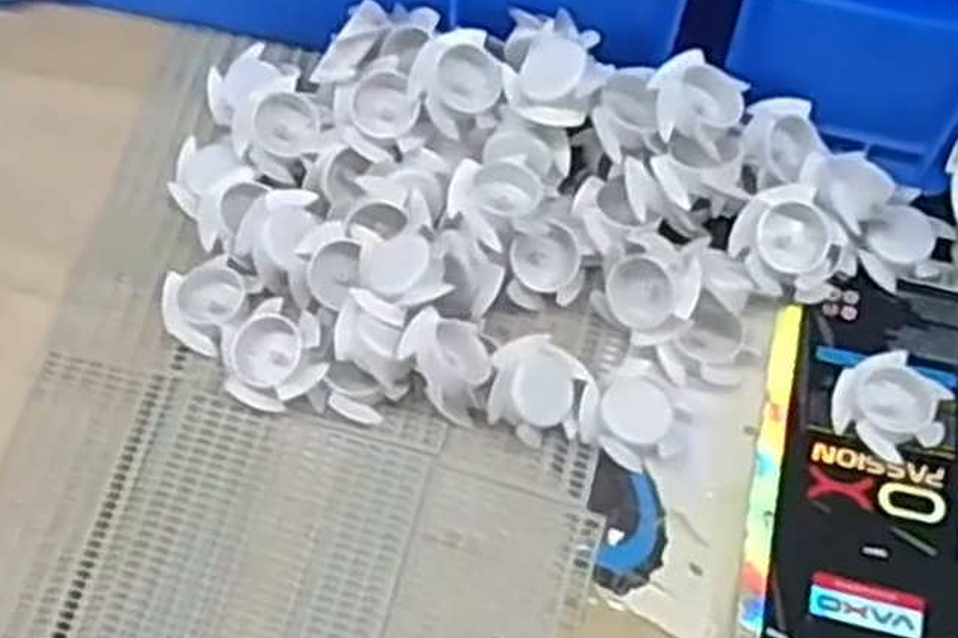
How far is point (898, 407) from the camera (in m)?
0.43
